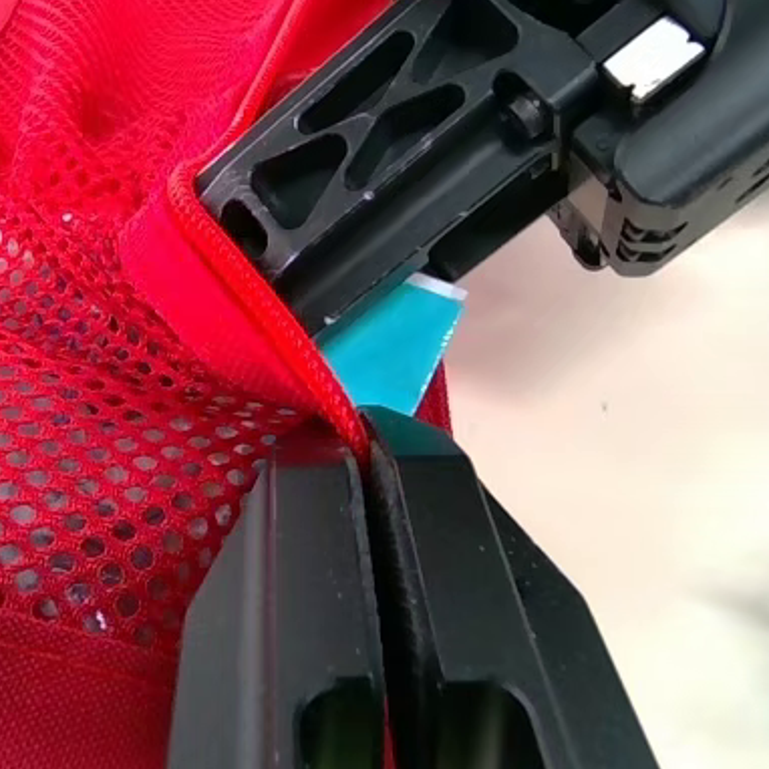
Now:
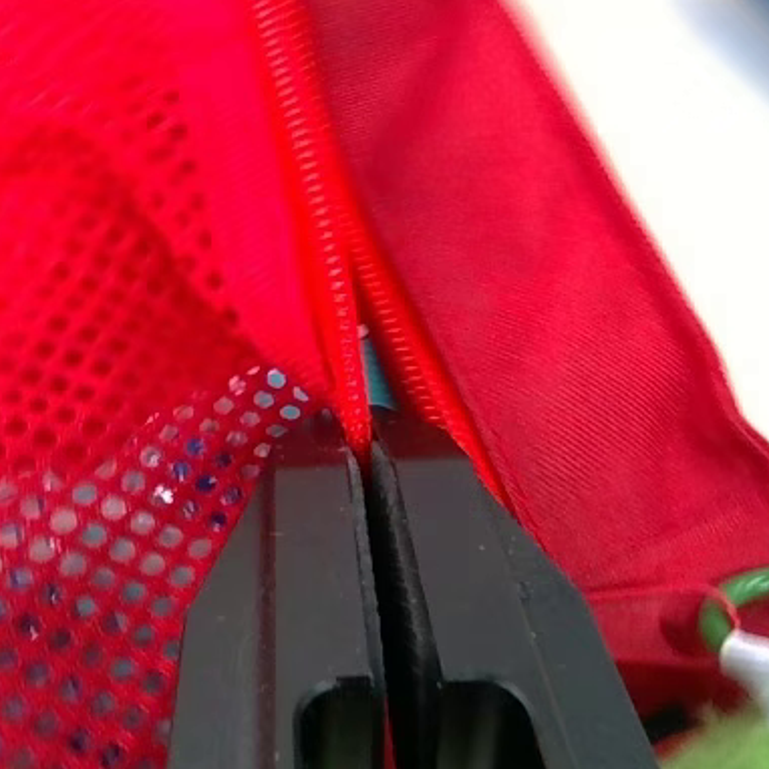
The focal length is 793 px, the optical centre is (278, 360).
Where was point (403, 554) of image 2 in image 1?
on the gripper
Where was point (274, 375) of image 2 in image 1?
moved
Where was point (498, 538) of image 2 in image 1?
on the gripper
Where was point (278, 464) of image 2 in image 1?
on the gripper
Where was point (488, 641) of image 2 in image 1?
on the gripper
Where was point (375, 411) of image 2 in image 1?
on the gripper
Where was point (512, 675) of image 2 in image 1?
on the gripper
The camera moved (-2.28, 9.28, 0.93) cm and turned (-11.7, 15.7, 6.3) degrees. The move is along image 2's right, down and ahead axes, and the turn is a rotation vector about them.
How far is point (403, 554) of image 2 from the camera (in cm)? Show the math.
Same point in image 1: it moves with the camera, so can't triangulate
Depth by eye: about 6.8 cm
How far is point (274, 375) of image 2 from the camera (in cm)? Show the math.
Same point in image 1: it moved, so can't triangulate
Depth by eye: about 10.4 cm
